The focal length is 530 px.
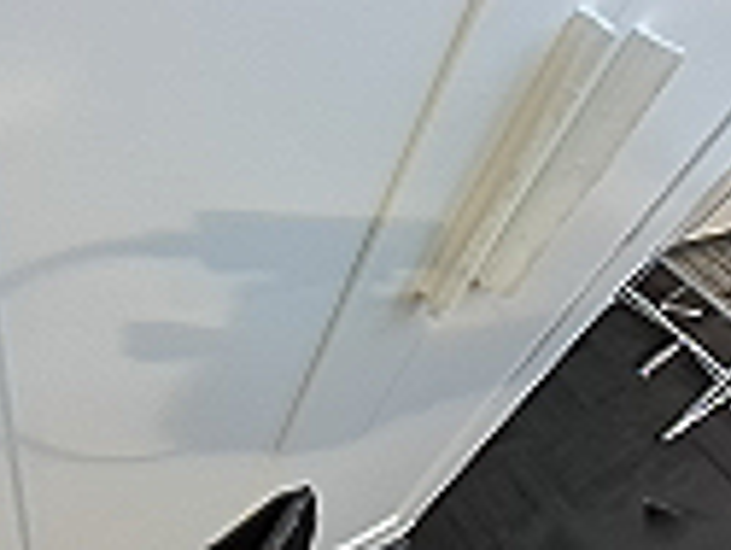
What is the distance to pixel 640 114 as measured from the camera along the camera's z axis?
0.332m

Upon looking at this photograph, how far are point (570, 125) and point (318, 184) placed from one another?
0.170m

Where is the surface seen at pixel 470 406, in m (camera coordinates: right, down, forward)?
(0.152, 0.190, 0.750)

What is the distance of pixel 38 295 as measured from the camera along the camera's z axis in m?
0.238

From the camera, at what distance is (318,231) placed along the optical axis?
0.311 metres

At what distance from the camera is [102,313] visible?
0.867 feet

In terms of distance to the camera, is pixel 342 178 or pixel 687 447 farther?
pixel 687 447

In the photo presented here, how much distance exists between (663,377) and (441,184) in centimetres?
202.9

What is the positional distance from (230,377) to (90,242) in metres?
0.159

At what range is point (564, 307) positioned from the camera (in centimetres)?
67.2

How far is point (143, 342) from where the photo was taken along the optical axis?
0.293m

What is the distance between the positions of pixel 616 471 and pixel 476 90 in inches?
62.32

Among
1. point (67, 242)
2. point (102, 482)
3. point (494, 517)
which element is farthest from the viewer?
point (494, 517)

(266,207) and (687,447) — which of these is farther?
(687,447)

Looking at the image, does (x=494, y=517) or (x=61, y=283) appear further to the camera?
(x=494, y=517)

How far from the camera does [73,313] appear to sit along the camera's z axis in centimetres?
25.4

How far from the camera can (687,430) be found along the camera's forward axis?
5.838ft

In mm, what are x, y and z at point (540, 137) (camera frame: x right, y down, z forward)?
(105, -82, 313)

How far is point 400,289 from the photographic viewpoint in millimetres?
406

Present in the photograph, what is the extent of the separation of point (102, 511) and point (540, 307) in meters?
0.485

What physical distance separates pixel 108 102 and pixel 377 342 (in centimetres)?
29.6

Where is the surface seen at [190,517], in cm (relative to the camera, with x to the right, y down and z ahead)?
(-16.4, 22.8, 48.8)

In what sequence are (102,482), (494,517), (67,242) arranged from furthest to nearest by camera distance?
(494,517)
(102,482)
(67,242)
